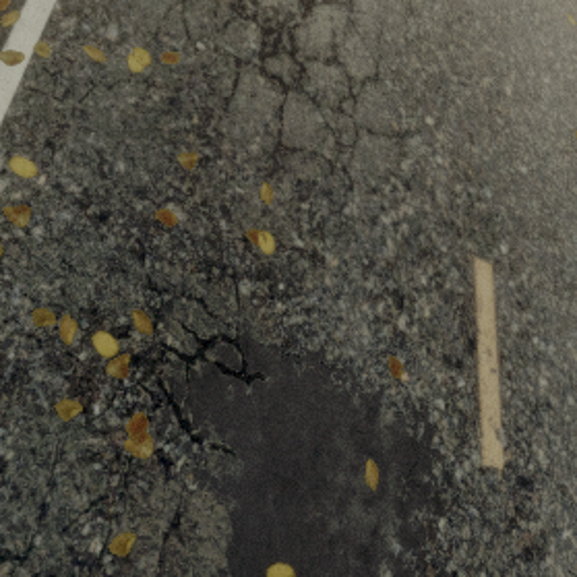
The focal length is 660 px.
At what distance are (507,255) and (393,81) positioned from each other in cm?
169

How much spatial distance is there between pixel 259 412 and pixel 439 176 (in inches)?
99.8

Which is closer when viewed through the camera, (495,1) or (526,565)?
(526,565)

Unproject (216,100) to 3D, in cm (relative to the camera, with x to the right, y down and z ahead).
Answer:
(-51, -133, 447)

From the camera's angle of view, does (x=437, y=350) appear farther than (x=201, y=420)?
Yes

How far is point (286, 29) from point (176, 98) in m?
1.28

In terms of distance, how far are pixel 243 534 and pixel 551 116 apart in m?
4.94

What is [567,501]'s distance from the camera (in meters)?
4.77

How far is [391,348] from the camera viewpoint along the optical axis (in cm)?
446

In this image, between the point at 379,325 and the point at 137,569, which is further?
the point at 379,325

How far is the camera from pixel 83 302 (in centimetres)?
358

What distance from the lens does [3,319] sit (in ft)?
11.1

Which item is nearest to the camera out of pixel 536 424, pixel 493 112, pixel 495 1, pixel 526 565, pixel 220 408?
pixel 220 408

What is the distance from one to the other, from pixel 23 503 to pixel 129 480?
500mm

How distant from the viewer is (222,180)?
14.0ft

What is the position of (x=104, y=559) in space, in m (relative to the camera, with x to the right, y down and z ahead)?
(-0.87, 1.24, 3.25)

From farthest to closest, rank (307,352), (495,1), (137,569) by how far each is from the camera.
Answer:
1. (495,1)
2. (307,352)
3. (137,569)

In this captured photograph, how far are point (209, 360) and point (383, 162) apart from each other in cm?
218

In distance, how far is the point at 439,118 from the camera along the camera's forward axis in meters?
5.54

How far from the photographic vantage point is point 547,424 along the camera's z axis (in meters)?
4.92

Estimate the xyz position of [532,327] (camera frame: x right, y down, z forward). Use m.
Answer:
(1.83, 0.26, 5.20)

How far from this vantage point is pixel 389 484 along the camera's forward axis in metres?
4.11

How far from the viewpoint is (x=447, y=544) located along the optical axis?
164 inches
